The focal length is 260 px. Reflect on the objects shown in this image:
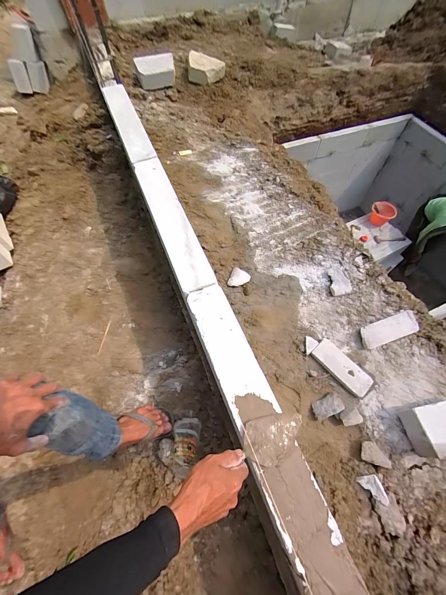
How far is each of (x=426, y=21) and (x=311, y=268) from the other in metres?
2.072

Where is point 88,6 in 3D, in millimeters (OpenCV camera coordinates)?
(-644, -1394, 1249)

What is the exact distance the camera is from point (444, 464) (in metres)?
0.666

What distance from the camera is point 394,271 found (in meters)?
2.240

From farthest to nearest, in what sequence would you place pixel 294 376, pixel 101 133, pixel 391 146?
pixel 391 146 > pixel 101 133 > pixel 294 376

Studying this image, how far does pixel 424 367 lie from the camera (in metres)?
0.816

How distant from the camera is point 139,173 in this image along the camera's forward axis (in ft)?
2.833

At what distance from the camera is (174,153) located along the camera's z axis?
124.2 cm

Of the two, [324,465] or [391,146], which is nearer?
[324,465]

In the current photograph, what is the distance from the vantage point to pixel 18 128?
5.231ft

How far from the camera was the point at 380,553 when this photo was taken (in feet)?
2.043

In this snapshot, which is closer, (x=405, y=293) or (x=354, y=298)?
(x=354, y=298)

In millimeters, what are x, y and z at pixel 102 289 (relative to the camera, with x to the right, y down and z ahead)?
(-496, -34, 1086)

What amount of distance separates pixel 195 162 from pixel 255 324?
0.862m

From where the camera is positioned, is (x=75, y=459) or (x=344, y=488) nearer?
(x=344, y=488)

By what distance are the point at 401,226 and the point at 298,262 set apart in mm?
1987

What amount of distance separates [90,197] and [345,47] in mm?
1984

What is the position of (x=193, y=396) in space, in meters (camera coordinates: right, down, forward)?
(-0.097, 0.326, 0.864)

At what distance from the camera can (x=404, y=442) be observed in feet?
2.289

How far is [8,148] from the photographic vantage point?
1.535m

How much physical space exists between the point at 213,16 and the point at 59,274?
1.715 meters

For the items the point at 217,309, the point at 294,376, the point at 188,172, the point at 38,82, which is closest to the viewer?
the point at 217,309

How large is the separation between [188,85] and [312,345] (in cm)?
170.1
